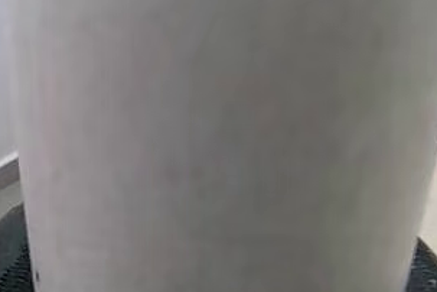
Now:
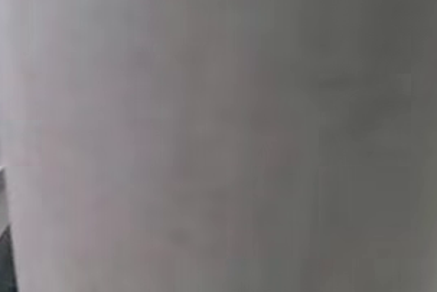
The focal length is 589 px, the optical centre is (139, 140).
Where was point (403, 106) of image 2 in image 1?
out of view
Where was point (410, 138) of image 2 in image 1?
out of view
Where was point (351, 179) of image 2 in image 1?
out of view
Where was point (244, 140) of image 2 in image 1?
out of view
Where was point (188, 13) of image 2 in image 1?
out of view
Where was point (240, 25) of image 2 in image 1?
out of view
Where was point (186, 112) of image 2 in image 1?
out of view
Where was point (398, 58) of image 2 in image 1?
out of view
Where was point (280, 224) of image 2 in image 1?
out of view
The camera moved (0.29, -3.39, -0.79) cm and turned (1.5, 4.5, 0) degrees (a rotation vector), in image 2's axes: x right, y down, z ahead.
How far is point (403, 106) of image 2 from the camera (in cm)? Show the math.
Match in image 1: out of view, so can't triangulate
Depth ≈ 4.8 cm
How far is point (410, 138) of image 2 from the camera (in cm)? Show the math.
Match in image 1: out of view, so can't triangulate
Depth ≈ 4.9 cm
